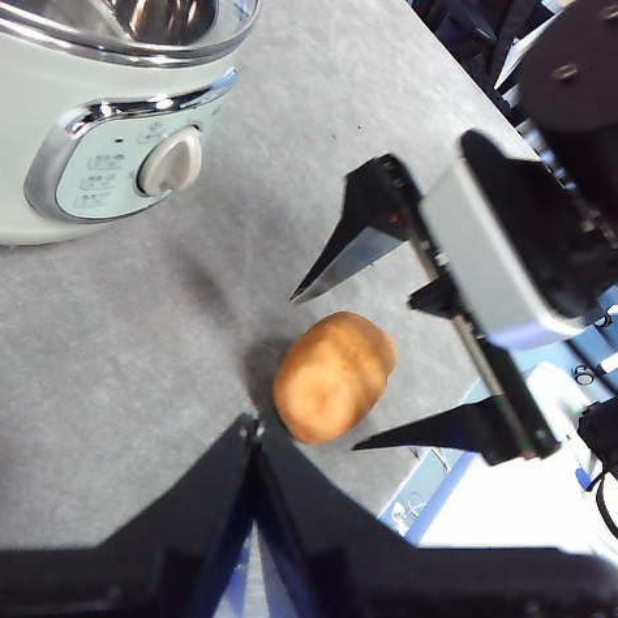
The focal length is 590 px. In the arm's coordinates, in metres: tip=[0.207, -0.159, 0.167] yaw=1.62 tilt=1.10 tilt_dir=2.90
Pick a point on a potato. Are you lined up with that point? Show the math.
Potato: pixel (334, 372)
Going straight down, the gripper lands at: (58, 595)
Gap right in the picture: about 0.119 m
Gap up in the picture: about 0.119 m
Picture right, in the arm's axes = (cos(yaw), sin(yaw)) = (cos(1.62), sin(1.62)) = (-0.049, 0.999)
Picture up, in the arm's axes = (-sin(yaw), cos(yaw)) = (-0.999, -0.049)
Move = gap right * picture right + gap up * picture up = 0.119 * (-0.049, 0.999) + 0.119 * (-0.999, -0.049) = (-0.125, 0.113) m
New position = tip + move = (0.207, -0.159) + (-0.125, 0.113) = (0.082, -0.046) m
Distance to move = sqrt((-0.125)^2 + 0.113^2) = 0.169 m
Lined up (within 0.02 m)? 0.169 >= 0.02, so no
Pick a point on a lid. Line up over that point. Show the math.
Lid: pixel (64, 25)
Going straight down, the gripper lands at: (58, 595)
Gap right in the picture: about -0.067 m
Gap up in the picture: about 0.147 m
Picture right, in the arm's axes = (cos(yaw), sin(yaw)) = (cos(1.62), sin(1.62)) = (-0.049, 0.999)
Picture up, in the arm's axes = (-sin(yaw), cos(yaw)) = (-0.999, -0.049)
Move = gap right * picture right + gap up * picture up = -0.067 * (-0.049, 0.999) + 0.147 * (-0.999, -0.049) = (-0.144, -0.074) m
New position = tip + move = (0.207, -0.159) + (-0.144, -0.074) = (0.063, -0.233) m
Distance to move = sqrt((-0.144)^2 + (-0.074)^2) = 0.162 m
Already lined up (within 0.02 m)? 0.162 >= 0.02, so no
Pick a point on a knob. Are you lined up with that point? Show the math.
Knob: pixel (171, 168)
Going straight down, the gripper lands at: (58, 595)
Gap right in the picture: about -0.003 m
Gap up in the picture: about 0.174 m
Picture right, in the arm's axes = (cos(yaw), sin(yaw)) = (cos(1.62), sin(1.62)) = (-0.049, 0.999)
Picture up, in the arm's axes = (-sin(yaw), cos(yaw)) = (-0.999, -0.049)
Move = gap right * picture right + gap up * picture up = -0.003 * (-0.049, 0.999) + 0.174 * (-0.999, -0.049) = (-0.174, -0.012) m
New position = tip + move = (0.207, -0.159) + (-0.174, -0.012) = (0.033, -0.171) m
Distance to move = sqrt((-0.174)^2 + (-0.012)^2) = 0.174 m
Lined up (within 0.02 m)? 0.174 >= 0.02, so no
